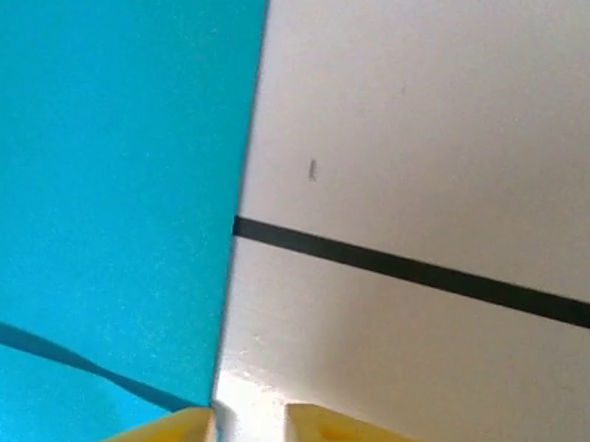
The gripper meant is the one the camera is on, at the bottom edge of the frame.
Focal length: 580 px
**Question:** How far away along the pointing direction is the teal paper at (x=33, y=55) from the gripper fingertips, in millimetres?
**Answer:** 65 millimetres

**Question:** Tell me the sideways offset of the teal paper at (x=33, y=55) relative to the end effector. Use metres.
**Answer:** left by 0.048 metres

